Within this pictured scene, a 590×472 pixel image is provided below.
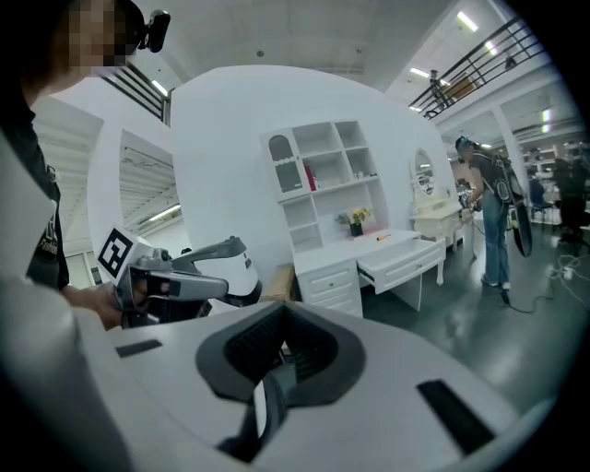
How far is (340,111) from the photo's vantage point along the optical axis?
1281 mm

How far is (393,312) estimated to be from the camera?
107.0 centimetres

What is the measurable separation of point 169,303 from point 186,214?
1664 mm

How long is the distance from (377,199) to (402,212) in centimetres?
50.1

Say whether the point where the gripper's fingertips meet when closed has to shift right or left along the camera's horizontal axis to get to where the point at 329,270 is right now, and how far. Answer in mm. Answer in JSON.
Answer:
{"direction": "right", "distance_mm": 261}

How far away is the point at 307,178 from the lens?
1134mm

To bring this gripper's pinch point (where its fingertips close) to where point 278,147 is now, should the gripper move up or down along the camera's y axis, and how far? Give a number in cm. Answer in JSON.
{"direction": "up", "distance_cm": 82.2}

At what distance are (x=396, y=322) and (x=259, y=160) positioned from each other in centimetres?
206.7

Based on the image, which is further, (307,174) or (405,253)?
(307,174)

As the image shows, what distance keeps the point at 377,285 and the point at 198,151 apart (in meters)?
2.104

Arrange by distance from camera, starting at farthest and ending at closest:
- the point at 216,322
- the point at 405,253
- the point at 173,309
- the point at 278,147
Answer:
1. the point at 278,147
2. the point at 405,253
3. the point at 173,309
4. the point at 216,322

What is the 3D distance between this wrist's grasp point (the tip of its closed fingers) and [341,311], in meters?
0.999

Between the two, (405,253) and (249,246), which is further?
(249,246)

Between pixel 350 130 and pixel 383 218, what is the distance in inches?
39.83

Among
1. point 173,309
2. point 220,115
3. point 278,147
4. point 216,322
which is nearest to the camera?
point 216,322

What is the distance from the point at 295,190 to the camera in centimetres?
114.5

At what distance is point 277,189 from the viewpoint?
45.03 inches

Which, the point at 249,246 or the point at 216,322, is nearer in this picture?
the point at 216,322

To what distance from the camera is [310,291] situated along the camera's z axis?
863mm

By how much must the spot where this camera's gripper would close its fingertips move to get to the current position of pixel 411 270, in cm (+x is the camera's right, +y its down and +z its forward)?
(70.4, 14.5, 52.9)

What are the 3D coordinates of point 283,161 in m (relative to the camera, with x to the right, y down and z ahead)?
(-0.050, -0.634, 1.111)

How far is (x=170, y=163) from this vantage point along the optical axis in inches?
57.41

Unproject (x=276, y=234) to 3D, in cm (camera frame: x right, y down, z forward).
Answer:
(-13.8, -1.4, 144.4)

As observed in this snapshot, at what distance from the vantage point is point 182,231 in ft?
9.485

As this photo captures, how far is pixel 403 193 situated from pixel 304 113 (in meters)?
1.503

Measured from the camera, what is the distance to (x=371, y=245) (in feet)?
3.114

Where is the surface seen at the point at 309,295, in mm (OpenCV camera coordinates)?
(130, 389, 867)
